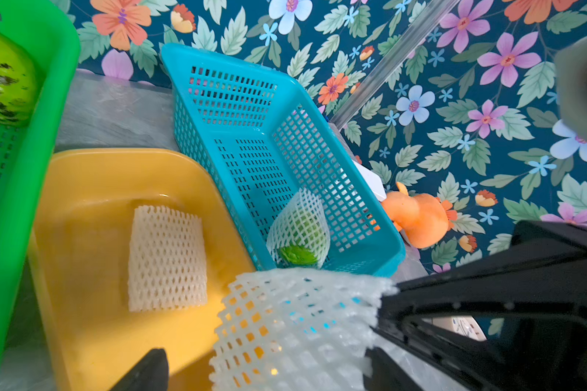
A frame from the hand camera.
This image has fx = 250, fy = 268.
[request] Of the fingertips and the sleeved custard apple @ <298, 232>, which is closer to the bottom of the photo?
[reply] The fingertips.
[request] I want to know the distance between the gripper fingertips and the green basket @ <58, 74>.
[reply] Roughly 26.6 cm.
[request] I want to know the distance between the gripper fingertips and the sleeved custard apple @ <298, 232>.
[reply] Roughly 21.6 cm.
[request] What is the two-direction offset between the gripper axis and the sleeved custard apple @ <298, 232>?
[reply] Right by 3.4 cm / down by 6.3 cm.
